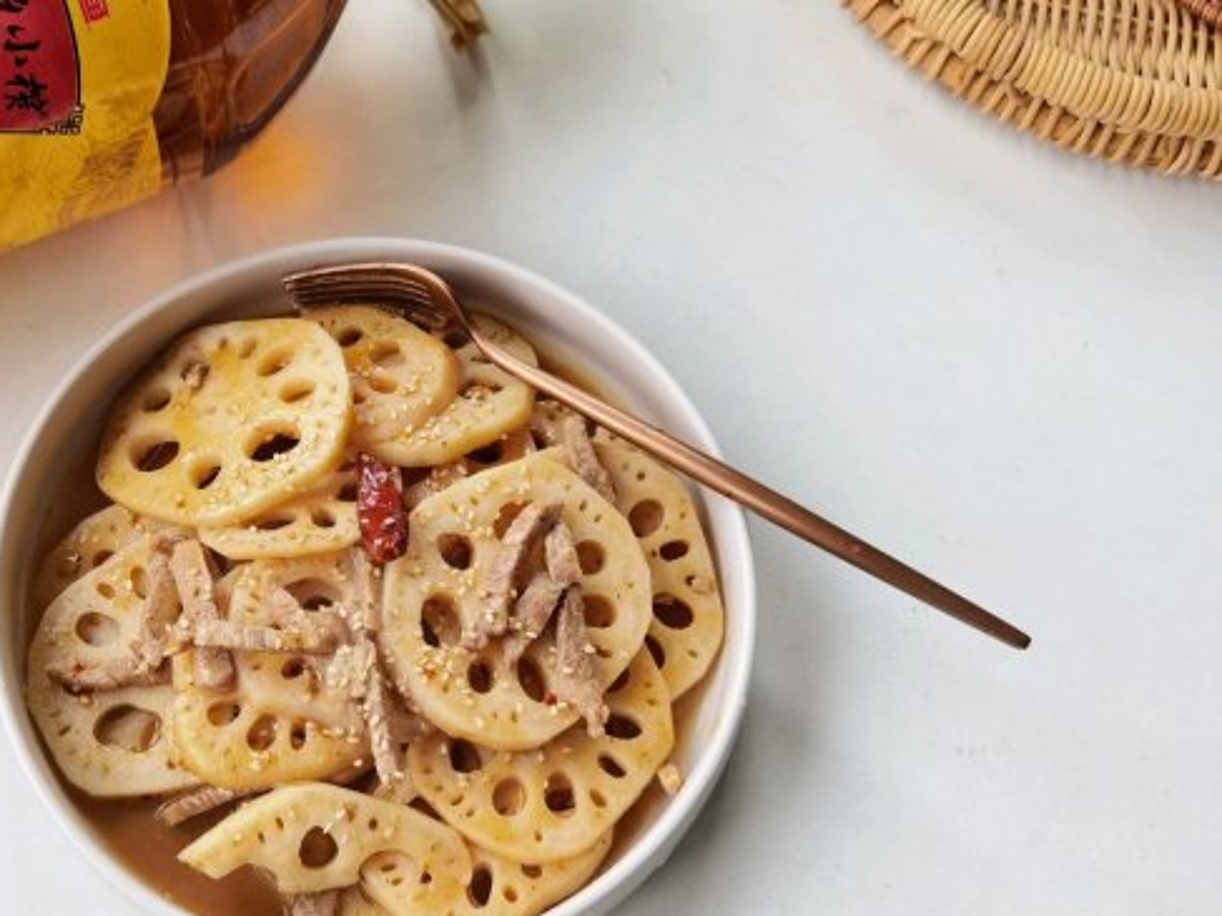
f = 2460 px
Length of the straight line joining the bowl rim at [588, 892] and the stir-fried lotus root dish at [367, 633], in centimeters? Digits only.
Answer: 8
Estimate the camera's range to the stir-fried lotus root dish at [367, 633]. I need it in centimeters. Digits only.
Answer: 60
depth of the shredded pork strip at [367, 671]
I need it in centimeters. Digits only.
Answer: 59
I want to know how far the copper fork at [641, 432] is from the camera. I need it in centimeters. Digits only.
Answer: 61
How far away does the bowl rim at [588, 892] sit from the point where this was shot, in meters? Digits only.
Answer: 0.58
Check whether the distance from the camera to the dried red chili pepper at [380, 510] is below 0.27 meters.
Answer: No.
